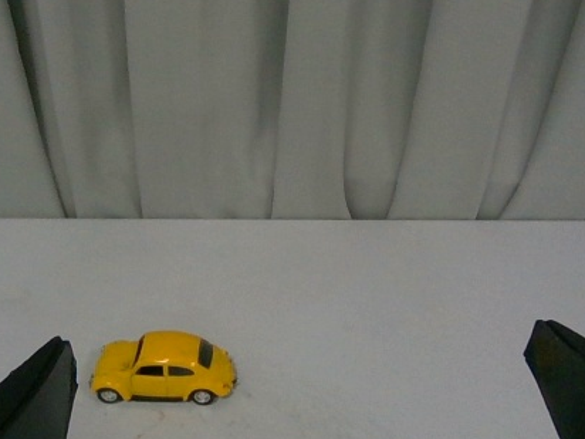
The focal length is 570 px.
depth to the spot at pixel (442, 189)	22.6 inches.
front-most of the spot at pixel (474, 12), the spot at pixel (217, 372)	The spot at pixel (217, 372).
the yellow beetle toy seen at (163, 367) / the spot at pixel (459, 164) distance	13.6 inches.
